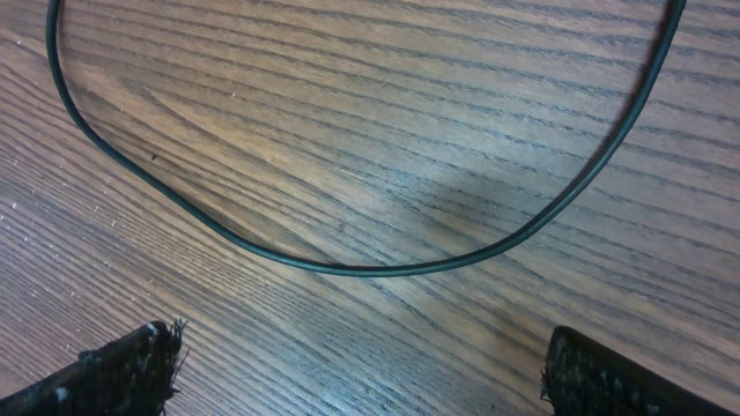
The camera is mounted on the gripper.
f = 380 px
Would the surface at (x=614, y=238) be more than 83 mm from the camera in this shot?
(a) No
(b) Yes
b
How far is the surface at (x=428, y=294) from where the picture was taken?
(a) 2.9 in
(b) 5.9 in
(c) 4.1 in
b
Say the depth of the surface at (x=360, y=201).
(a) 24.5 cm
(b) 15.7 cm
b
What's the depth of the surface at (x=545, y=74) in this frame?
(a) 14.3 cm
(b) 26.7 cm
a
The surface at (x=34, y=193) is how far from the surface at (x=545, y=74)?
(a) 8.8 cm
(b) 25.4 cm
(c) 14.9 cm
b
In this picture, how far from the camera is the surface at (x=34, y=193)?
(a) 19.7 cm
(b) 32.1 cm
a
